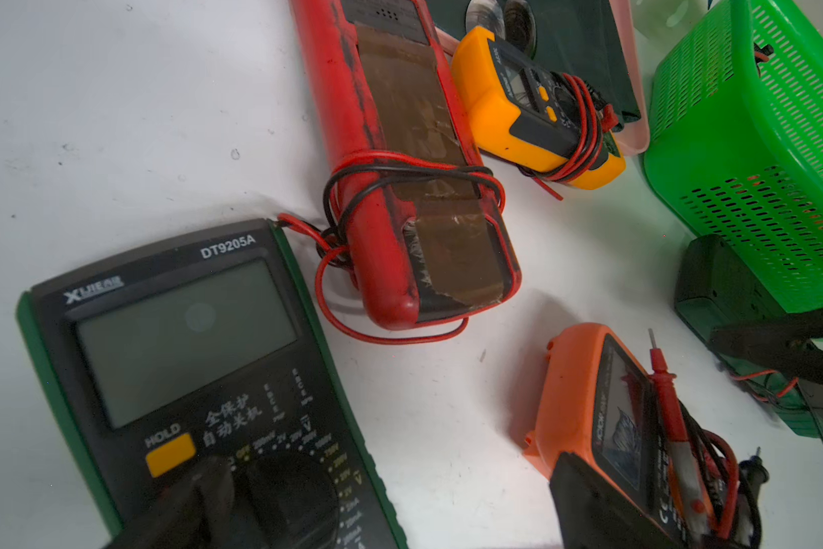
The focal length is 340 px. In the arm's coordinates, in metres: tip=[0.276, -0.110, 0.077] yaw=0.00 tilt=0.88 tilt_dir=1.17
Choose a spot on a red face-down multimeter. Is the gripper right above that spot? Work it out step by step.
Red face-down multimeter: at (434, 265)
Spot straight below the gripper: (347, 448)
Error right in the image: about 0.030 m
Error up in the image: about 0.069 m
Image right, in the arm's axes = (cos(yaw), sin(yaw)) = (cos(0.00), sin(0.00)) = (1.000, 0.000)
Image up, in the arm's axes = (-sin(yaw), cos(yaw)) = (0.000, 1.000)
Move = error right * image right + error up * image up = 0.030 * (1.000, 0.000) + 0.069 * (0.000, 1.000) = (0.030, 0.069) m
Goal = tip + move = (0.276, -0.110) + (0.030, 0.069) = (0.306, -0.041) m
Distance to move = sqrt(0.030^2 + 0.069^2) = 0.075 m
Lined up (within 0.02 m)? 0.075 >= 0.02, so no
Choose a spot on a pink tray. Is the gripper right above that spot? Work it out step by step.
Pink tray: at (632, 136)
Spot straight below the gripper: (347, 448)
Error right in the image: about 0.281 m
Error up in the image: about 0.241 m
Image right, in the arm's axes = (cos(yaw), sin(yaw)) = (cos(0.00), sin(0.00)) = (1.000, 0.000)
Image up, in the arm's axes = (-sin(yaw), cos(yaw)) = (0.000, 1.000)
Move = error right * image right + error up * image up = 0.281 * (1.000, 0.000) + 0.241 * (0.000, 1.000) = (0.281, 0.241) m
Goal = tip + move = (0.276, -0.110) + (0.281, 0.241) = (0.557, 0.131) m
Distance to move = sqrt(0.281^2 + 0.241^2) = 0.370 m
Lined up (within 0.02 m)? 0.370 >= 0.02, so no
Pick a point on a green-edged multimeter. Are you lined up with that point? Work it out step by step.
Green-edged multimeter: at (178, 349)
Spot straight below the gripper: (347, 448)
Error right in the image: about -0.062 m
Error up in the image: about 0.033 m
Image right, in the arm's axes = (cos(yaw), sin(yaw)) = (cos(0.00), sin(0.00)) = (1.000, 0.000)
Image up, in the arm's axes = (-sin(yaw), cos(yaw)) = (0.000, 1.000)
Move = error right * image right + error up * image up = -0.062 * (1.000, 0.000) + 0.033 * (0.000, 1.000) = (-0.062, 0.033) m
Goal = tip + move = (0.276, -0.110) + (-0.062, 0.033) = (0.214, -0.077) m
Distance to move = sqrt((-0.062)^2 + 0.033^2) = 0.070 m
Lined up (within 0.02 m)? 0.070 >= 0.02, so no
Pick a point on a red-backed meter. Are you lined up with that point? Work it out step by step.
Red-backed meter: at (599, 418)
Spot straight below the gripper: (347, 448)
Error right in the image: about 0.112 m
Error up in the image: about 0.009 m
Image right, in the arm's axes = (cos(yaw), sin(yaw)) = (cos(0.00), sin(0.00)) = (1.000, 0.000)
Image up, in the arm's axes = (-sin(yaw), cos(yaw)) = (0.000, 1.000)
Move = error right * image right + error up * image up = 0.112 * (1.000, 0.000) + 0.009 * (0.000, 1.000) = (0.112, 0.009) m
Goal = tip + move = (0.276, -0.110) + (0.112, 0.009) = (0.388, -0.101) m
Distance to move = sqrt(0.112^2 + 0.009^2) = 0.112 m
Lined up (within 0.02 m)? 0.112 >= 0.02, so no
